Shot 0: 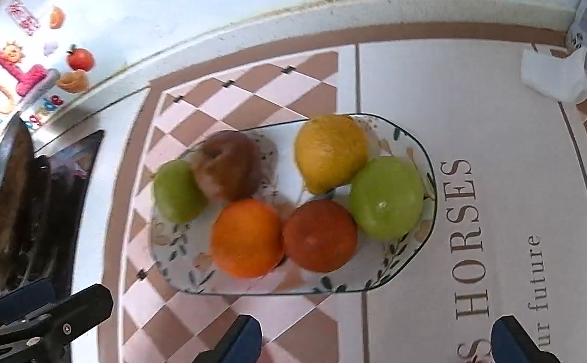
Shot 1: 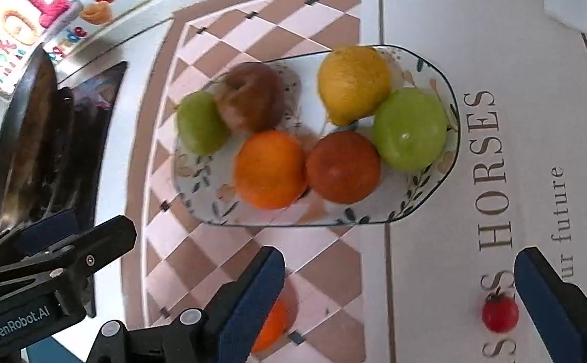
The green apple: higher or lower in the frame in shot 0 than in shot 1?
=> Lower
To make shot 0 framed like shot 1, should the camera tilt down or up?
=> Down
